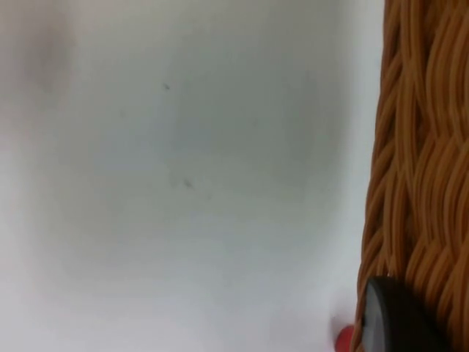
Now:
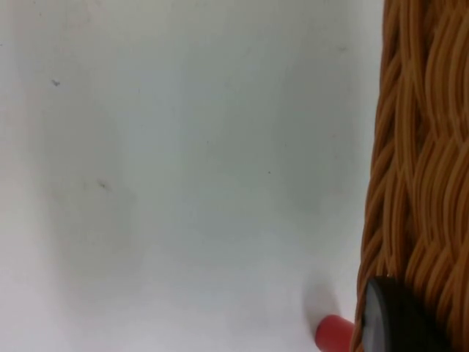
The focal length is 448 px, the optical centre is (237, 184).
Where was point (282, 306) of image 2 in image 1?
[315, 313]
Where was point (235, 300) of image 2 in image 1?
[278, 302]
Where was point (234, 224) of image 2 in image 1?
[288, 233]
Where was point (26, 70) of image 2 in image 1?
[143, 72]
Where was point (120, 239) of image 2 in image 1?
[195, 235]
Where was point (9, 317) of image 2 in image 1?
[94, 294]
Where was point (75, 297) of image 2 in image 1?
[150, 282]
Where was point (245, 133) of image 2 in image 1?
[309, 152]
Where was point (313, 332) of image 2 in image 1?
[334, 341]
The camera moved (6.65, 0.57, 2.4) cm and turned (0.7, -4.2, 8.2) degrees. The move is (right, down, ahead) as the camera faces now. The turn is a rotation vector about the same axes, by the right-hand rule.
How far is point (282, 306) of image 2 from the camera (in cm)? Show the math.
Same point in image 1: (315, 313)
Lens distortion: small
Without the rotation = (315, 313) rotated by (-0.7, 4.2, -8.2) degrees = (368, 306)
Parallax in x = 368 - 282 = 86 px
Pixels from centre = 368 - 237 = 131 px
Depth = (focal length * move right - pixels from centre * move ahead) / parallax = (448 * 6.65 - 131 * 2.4) / 86 = (2979.2 - 314.4) / 86 = 2664.8 / 86 = 31.0 cm
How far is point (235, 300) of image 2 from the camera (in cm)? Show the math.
Same point in image 1: (278, 302)
Lens distortion: small
Without the rotation = (278, 302) rotated by (-0.7, 4.2, -8.2) degrees = (329, 300)
Parallax in x = 329 - 235 = 94 px
Pixels from centre = 329 - 237 = 92 px
Depth = (focal length * move right - pixels from centre * move ahead) / parallax = (448 * 6.65 - 92 * 2.4) / 94 = (2979.2 - 220.8) / 94 = 2758.4 / 94 = 29.3 cm
